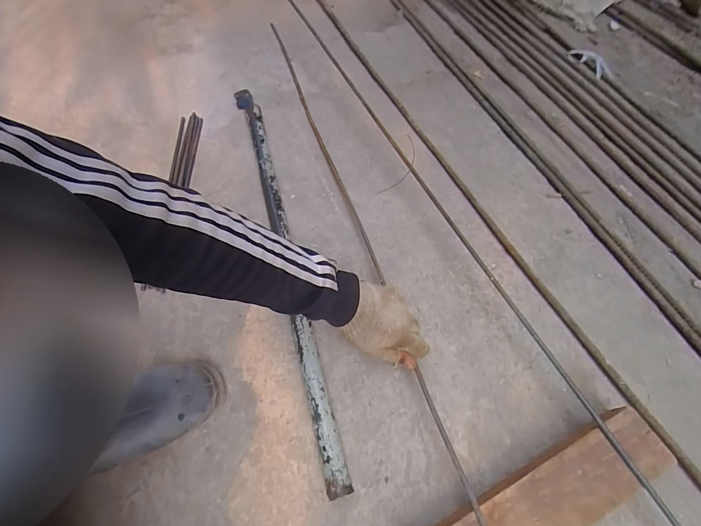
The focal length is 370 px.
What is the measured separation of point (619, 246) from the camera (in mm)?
653

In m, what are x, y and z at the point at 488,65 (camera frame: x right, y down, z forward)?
(0.368, -0.525, 0.983)

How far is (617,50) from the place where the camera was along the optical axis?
3.239 ft

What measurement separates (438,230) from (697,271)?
0.441 m

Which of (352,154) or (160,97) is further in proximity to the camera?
(160,97)

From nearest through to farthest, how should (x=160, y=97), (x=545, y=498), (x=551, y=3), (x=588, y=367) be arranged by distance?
(x=545, y=498) < (x=588, y=367) < (x=160, y=97) < (x=551, y=3)

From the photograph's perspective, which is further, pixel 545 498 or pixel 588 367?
pixel 588 367

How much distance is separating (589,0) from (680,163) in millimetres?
671

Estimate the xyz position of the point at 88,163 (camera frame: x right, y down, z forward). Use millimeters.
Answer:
(-169, -64, 238)

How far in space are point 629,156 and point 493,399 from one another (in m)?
0.619

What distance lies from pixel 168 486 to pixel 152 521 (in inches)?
1.52

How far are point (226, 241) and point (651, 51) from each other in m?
1.242

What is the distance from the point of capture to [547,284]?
62.4 cm

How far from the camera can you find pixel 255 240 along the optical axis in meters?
0.345

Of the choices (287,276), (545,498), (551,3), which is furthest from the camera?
(551,3)

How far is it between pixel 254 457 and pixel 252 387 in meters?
0.092

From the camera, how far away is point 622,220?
2.270 ft

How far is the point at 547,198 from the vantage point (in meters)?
0.724

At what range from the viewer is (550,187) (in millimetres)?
732

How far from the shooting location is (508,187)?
749mm

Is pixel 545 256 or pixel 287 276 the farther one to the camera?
pixel 545 256

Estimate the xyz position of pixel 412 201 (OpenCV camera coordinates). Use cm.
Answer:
(12.1, -12.1, 72.4)

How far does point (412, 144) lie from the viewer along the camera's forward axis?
0.816 meters
